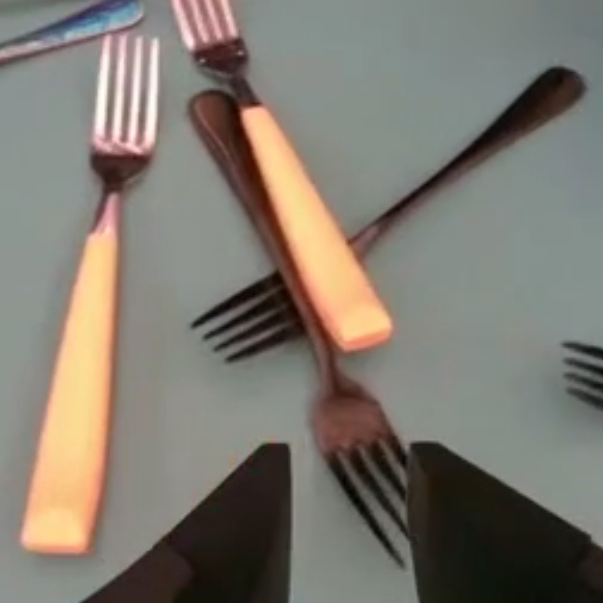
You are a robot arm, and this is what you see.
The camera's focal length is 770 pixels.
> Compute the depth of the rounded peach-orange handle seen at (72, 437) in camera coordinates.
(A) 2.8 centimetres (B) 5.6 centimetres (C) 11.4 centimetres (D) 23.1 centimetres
(D) 23.1 centimetres
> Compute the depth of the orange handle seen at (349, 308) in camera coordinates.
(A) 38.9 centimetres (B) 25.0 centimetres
(B) 25.0 centimetres
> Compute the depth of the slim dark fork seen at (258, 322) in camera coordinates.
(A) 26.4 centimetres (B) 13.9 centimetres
(A) 26.4 centimetres
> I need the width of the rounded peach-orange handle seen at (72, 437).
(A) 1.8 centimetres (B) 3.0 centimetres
(A) 1.8 centimetres
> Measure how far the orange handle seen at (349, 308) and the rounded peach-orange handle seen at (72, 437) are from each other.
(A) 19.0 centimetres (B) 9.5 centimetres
(B) 9.5 centimetres
